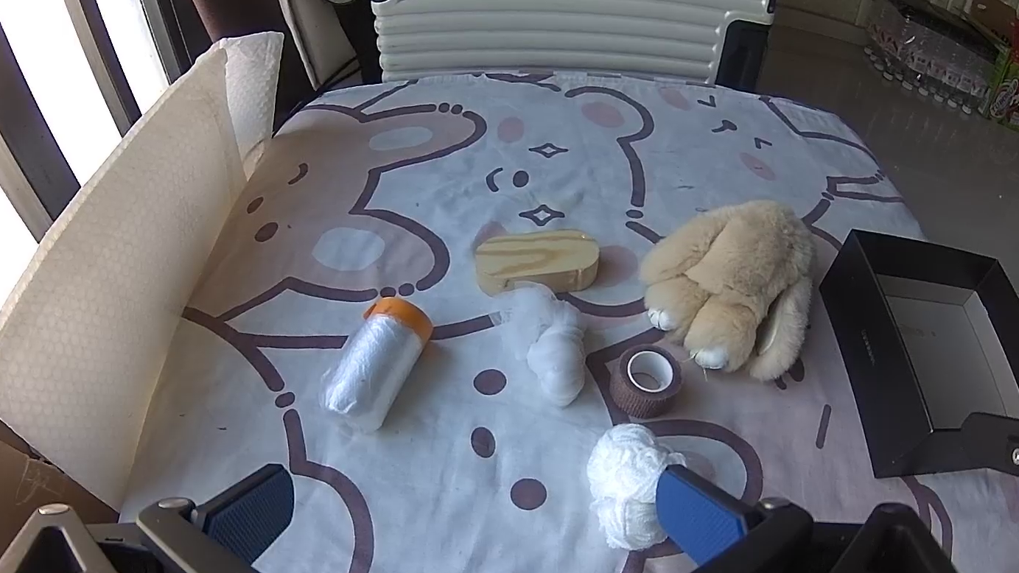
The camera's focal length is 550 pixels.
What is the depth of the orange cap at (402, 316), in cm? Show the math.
Actual span ≈ 4.4 cm
Edge pixels: (372, 304), (432, 328)
Span in pixels = √((432 − 372)² + (328 − 304)²) = 65 px
Distance from the camera = focal length × actual span ÷ span in pixels = 550 × 4.4 ÷ 65 = 37.2 cm
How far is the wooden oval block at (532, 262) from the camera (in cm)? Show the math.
Actual span ≈ 9.2 cm
Edge pixels: (474, 266), (599, 259)
Span in pixels = √((599 − 474)² + (266 − 259)²) = 125 px
Distance from the camera = focal length × actual span ÷ span in pixels = 550 × 9.2 ÷ 125 = 40.5 cm
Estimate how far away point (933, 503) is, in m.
0.28
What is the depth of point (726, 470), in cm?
31.9
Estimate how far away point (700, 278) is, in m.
0.34
